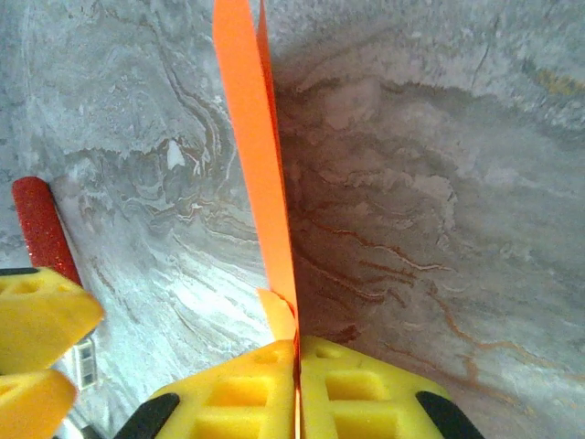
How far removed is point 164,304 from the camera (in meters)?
0.27

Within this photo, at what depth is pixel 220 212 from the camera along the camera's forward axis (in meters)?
0.20

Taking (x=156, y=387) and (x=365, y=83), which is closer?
(x=365, y=83)

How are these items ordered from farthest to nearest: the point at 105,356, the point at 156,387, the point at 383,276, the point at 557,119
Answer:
the point at 105,356 → the point at 156,387 → the point at 383,276 → the point at 557,119

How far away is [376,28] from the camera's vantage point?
0.388 ft

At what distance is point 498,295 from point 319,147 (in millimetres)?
81

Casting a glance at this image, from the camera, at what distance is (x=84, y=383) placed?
425mm

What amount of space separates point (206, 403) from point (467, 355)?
0.285ft

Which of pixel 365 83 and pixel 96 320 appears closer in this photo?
pixel 365 83

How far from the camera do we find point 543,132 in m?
0.09

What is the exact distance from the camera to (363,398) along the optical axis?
7.3 cm

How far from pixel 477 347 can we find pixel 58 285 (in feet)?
0.55

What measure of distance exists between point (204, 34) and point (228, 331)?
6.47 inches

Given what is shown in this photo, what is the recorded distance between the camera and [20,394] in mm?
108

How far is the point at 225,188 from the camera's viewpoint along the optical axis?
19.0cm

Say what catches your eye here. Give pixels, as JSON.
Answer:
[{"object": "sheet", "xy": [260, 165]}]

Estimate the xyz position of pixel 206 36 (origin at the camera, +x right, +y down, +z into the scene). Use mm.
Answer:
(-45, -95, 184)

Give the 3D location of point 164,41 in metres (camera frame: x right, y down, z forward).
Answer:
(-0.078, -0.108, 0.214)
